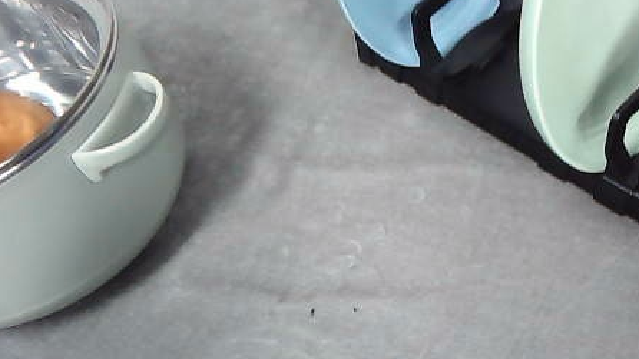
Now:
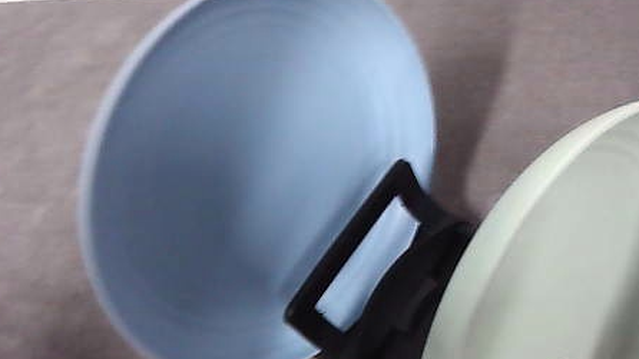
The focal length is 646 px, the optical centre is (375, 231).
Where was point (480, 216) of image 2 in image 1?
hidden
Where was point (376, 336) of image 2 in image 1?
[458, 65]
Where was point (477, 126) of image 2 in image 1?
out of view
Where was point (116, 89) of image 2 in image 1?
out of view
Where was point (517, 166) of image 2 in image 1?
out of view
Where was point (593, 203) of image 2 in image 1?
out of view
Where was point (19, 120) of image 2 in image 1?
out of view
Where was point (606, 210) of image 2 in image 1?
out of view
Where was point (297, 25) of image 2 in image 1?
out of view
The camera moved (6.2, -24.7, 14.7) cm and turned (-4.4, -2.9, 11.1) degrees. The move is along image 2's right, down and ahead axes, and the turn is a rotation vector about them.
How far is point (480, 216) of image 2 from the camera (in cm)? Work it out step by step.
In image 1: hidden, so can't triangulate
Depth by eye ≈ 39.8 cm
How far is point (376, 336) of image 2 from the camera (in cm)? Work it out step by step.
In image 1: (458, 65)
Lens distortion: small
Without the rotation = (458, 65) rotated by (4.4, 2.9, -11.1) degrees = (454, -7)
Shift in y = -7 - 336 = -343 px
Pixels from centre = -7 - 231 = -238 px
Depth = (focal length * move down - pixels from centre * move ahead) / shift = (646 * (-24.7) - (-238) * 14.7) / (-343) = (-15956.2 - (-3498.6)) / (-343) = -12457.6 / (-343) = 36.3 cm
